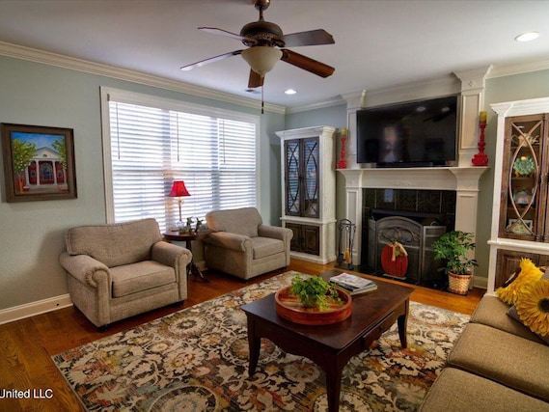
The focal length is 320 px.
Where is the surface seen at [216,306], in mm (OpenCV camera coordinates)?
(-617, 1071, 3403)

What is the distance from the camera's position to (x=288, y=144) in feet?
17.2

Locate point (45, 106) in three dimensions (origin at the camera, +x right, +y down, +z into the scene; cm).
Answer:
(-228, -99, 320)

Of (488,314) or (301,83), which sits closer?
(488,314)

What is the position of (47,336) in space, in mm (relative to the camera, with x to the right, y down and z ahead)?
(-1994, 1145, 2816)

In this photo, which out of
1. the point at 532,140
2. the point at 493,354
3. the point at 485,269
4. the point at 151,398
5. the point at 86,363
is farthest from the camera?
the point at 485,269

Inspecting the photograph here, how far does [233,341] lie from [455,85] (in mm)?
3855

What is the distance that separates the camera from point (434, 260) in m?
4.03

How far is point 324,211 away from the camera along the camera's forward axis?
16.3 ft

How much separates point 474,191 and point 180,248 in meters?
3.49

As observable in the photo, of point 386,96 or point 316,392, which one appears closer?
point 316,392

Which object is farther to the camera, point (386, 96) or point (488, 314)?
point (386, 96)

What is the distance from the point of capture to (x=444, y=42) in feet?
9.46

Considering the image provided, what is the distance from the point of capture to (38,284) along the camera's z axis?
326 cm

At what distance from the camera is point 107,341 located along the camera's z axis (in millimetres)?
2704

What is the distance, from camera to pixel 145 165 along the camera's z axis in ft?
13.1

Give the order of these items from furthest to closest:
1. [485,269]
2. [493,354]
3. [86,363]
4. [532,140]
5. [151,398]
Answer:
[485,269]
[532,140]
[86,363]
[151,398]
[493,354]

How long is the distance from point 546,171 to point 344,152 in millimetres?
2447

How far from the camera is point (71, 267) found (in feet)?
9.90

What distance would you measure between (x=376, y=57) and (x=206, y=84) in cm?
219

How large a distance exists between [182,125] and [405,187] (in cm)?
319

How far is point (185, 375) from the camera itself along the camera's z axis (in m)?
2.24

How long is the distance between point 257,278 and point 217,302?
35.6 inches
